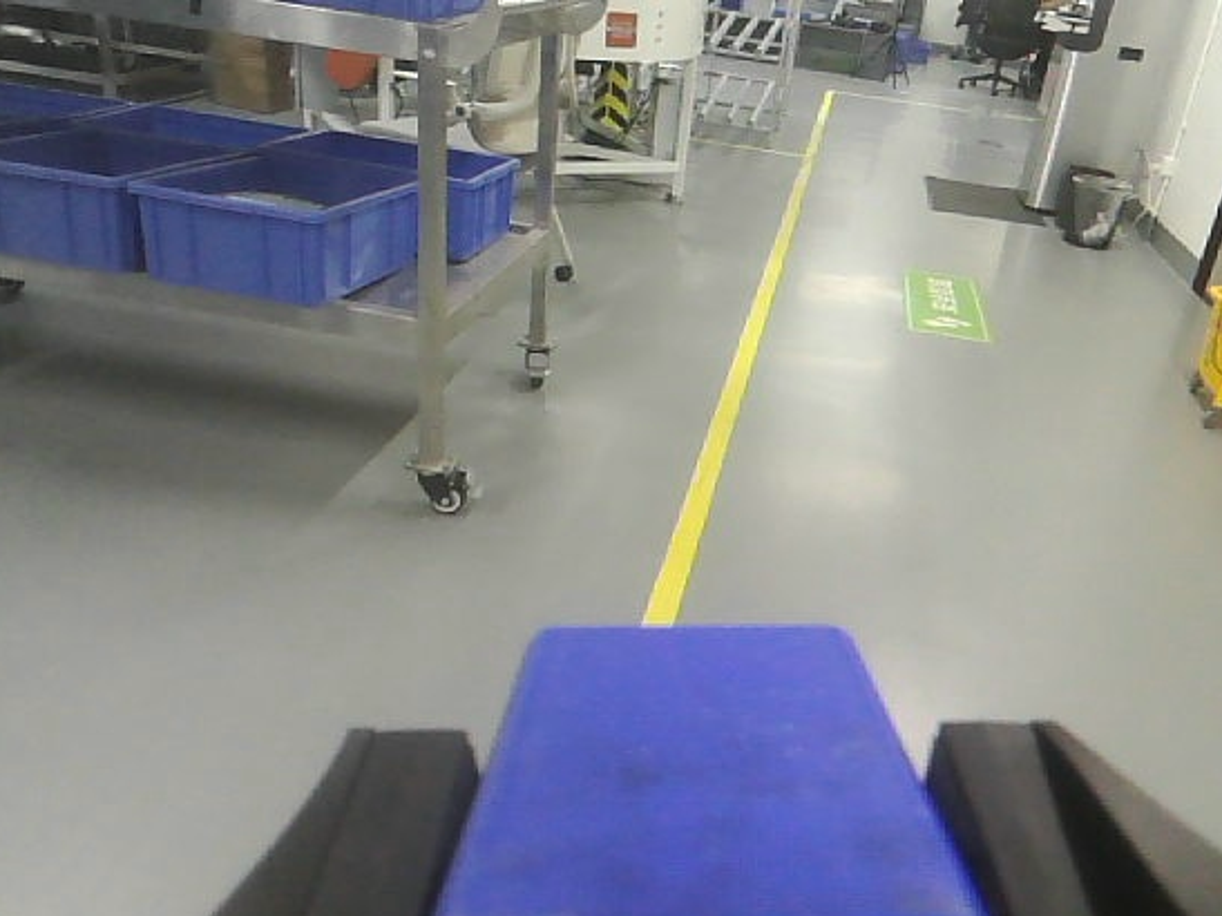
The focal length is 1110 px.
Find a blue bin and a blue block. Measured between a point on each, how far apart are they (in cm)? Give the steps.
Blue bin: pixel (224, 229), depth ≈ 186.5 cm
Blue block: pixel (711, 876), depth ≈ 8.4 cm
Gap across the image ≈ 92.6 cm
Depth gap = 186.5 - 8.4 = 178.1 cm
Distance = sqrt(gap across the image^2 + depth gap^2) = sqrt(92.6^2 + 178.1^2) = 200.7 cm
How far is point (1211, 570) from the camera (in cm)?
230.1
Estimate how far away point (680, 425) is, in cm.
263.9
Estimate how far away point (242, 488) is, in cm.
214.2
